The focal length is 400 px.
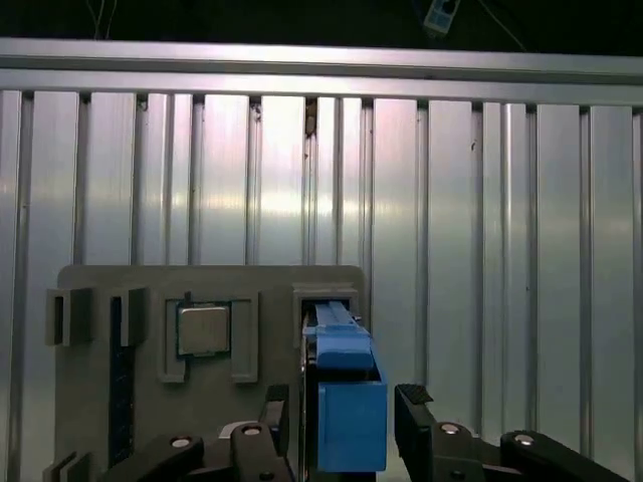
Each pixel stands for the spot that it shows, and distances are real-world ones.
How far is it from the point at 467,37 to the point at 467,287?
44.02 inches

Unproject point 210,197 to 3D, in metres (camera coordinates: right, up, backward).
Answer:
(-0.079, 0.035, -0.291)

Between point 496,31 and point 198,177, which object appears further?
point 496,31

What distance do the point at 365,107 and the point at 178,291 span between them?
19.1cm

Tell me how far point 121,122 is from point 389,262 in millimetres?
223

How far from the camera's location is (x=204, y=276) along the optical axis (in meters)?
0.280

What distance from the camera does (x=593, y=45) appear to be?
117.6 centimetres

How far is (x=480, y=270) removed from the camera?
29.6 cm

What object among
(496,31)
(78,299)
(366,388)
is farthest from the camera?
(496,31)

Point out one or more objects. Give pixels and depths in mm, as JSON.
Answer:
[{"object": "holder tray", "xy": [132, 291], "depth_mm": 260}, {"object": "processor chip", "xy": [203, 329], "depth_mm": 269}]

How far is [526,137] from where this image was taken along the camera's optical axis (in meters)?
0.300

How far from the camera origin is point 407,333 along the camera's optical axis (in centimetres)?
29.2

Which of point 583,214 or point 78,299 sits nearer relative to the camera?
point 78,299

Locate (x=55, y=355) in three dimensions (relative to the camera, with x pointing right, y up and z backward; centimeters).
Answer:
(-18.5, -7.8, -27.8)

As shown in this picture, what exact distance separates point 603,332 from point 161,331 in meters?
0.324

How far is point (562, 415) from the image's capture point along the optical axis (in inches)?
11.57

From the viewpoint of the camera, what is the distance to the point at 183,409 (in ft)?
0.908

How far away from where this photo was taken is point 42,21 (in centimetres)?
112.3
